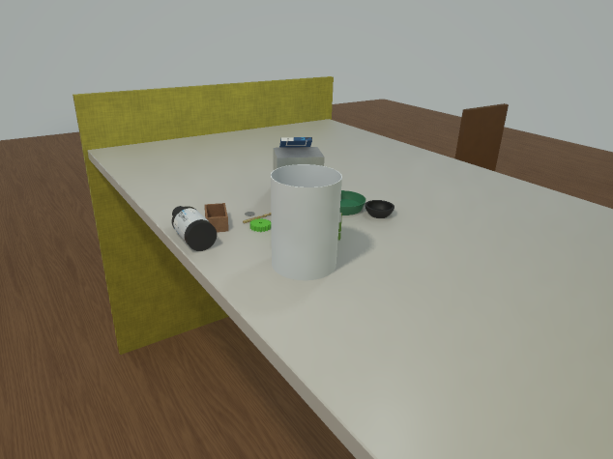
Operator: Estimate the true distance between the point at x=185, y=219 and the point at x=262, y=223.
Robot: 16 cm
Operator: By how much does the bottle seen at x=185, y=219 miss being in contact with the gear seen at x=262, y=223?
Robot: 9 cm
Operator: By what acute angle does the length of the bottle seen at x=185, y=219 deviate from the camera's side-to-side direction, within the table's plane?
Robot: 58 deg
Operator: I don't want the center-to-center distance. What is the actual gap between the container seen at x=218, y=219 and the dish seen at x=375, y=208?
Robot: 30 cm
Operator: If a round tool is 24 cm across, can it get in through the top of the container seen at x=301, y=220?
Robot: no
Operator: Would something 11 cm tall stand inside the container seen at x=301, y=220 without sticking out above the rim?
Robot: yes
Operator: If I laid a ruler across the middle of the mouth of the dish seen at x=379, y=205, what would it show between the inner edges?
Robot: 5 cm
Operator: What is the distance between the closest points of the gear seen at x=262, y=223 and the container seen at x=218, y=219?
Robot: 4 cm
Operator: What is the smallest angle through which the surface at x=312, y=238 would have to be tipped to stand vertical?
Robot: 0 deg
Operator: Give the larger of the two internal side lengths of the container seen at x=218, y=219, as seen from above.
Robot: 7 cm
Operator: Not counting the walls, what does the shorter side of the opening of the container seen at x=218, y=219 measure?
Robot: 4 cm
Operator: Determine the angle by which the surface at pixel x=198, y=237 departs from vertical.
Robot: 0 deg
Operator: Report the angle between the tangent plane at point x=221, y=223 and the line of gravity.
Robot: 0 deg
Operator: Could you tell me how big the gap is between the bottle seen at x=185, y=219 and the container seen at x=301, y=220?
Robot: 11 cm
